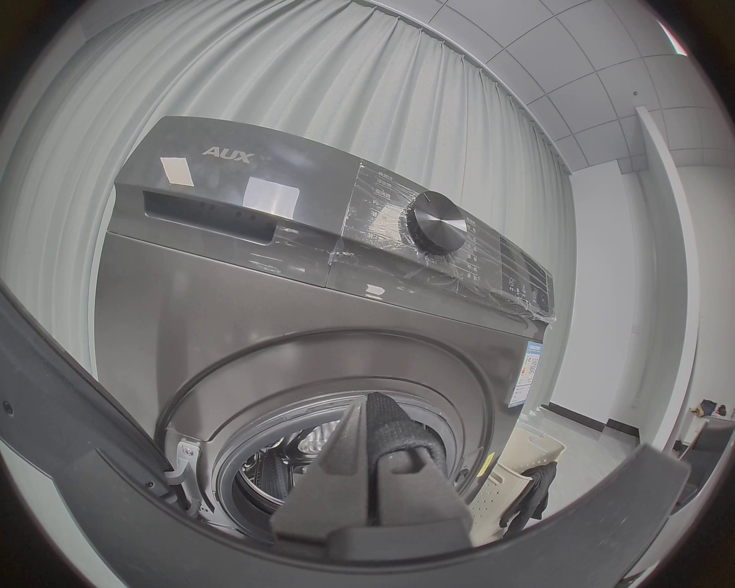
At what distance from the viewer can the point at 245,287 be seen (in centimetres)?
13.4

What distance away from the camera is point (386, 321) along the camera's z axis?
0.561 feet

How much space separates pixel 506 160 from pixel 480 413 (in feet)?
5.149

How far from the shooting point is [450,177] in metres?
0.867

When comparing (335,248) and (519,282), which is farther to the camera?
(519,282)

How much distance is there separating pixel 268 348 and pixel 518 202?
1583mm

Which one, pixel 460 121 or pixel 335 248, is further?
pixel 460 121

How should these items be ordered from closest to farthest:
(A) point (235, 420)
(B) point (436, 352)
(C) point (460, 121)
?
(A) point (235, 420), (B) point (436, 352), (C) point (460, 121)

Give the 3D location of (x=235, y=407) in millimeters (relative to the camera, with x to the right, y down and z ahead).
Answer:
(-119, 103, 142)

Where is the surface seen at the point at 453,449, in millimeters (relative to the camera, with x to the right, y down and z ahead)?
(122, 224, 222)

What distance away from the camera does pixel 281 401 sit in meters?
0.156

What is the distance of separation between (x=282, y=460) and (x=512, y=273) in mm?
674

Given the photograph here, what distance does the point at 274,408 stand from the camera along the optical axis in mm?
153

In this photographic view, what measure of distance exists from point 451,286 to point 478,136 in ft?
4.525

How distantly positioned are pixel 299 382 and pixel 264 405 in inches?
1.61

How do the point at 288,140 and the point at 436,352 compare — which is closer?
the point at 288,140

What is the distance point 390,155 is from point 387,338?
0.863 m

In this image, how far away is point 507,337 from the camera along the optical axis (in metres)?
0.231

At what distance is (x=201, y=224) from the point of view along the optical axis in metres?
0.120

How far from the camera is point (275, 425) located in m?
0.148

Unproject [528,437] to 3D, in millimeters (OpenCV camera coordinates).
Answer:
(700, 631, 590)

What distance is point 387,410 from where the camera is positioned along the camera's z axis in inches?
2.99

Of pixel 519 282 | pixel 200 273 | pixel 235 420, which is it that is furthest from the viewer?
pixel 519 282
